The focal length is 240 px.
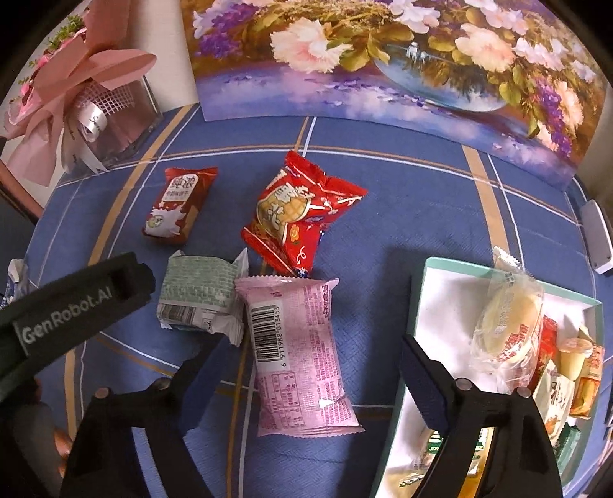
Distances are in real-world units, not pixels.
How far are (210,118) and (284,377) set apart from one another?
33.0 centimetres

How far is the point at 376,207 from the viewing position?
19.1 centimetres

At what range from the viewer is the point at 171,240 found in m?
0.176

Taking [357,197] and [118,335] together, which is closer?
[357,197]

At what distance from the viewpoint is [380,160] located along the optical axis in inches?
8.38

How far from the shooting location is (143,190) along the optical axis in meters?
0.223

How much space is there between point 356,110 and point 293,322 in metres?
0.249

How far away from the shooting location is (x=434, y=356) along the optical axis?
0.142 metres

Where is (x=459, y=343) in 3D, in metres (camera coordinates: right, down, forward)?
(0.111, 0.055, 0.143)

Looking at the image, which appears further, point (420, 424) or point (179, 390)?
point (420, 424)

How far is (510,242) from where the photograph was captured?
0.173 metres

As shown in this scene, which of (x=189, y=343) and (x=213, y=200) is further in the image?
(x=213, y=200)

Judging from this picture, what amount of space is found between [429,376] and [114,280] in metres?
0.117

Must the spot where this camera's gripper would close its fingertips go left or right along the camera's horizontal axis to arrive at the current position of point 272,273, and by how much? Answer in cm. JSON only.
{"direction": "left", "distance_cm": 2.9}

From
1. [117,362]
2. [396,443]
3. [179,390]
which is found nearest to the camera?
[179,390]

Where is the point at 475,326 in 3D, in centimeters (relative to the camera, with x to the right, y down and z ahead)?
(12.8, 4.4, 14.6)

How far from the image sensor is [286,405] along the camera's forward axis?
11.2 centimetres

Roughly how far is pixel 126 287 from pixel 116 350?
16.3 centimetres

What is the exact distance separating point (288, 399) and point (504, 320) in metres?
0.139

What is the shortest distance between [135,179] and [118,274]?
272 mm

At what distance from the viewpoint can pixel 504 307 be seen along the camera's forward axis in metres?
0.116

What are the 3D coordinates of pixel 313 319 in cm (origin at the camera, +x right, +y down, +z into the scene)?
(0.2, 2.7, 12.6)

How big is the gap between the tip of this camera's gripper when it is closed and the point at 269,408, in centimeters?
5.0

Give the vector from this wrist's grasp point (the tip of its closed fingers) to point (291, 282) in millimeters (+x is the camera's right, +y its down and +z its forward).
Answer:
(-13, -28, 15)

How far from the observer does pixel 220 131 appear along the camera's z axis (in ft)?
0.820

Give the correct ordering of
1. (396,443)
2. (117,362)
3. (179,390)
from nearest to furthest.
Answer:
1. (179,390)
2. (396,443)
3. (117,362)

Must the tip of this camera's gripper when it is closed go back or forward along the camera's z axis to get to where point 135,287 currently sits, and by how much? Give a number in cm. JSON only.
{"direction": "back", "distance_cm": 6.5}
